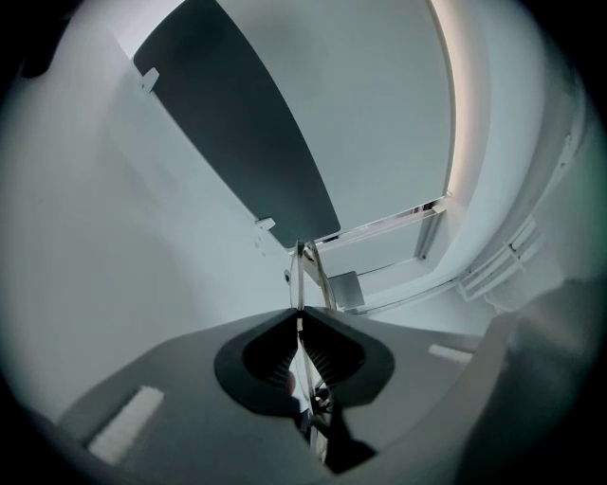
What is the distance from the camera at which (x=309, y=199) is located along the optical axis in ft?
1.378

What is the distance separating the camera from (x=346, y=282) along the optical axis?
862mm

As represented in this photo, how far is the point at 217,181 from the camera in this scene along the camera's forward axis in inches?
13.65

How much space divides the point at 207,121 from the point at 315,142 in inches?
13.89

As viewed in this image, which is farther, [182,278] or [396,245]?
[396,245]

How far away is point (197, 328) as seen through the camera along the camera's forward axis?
195mm

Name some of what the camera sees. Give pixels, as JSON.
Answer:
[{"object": "glasses", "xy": [305, 266]}]

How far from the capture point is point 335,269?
1179 mm

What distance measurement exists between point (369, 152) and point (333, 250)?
66.6 cm

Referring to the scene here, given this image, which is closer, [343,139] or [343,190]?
[343,139]

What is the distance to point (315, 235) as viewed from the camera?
53.5 centimetres

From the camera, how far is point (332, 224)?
19.62 inches

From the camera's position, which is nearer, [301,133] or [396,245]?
[301,133]

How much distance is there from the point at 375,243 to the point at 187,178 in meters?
1.093

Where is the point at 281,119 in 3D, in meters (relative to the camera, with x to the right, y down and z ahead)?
(-0.047, -0.268, 0.258)

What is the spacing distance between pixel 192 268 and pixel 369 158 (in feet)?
2.200

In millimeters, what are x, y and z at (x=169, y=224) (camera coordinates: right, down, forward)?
(-242, -31, 204)

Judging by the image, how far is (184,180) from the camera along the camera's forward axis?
0.815ft
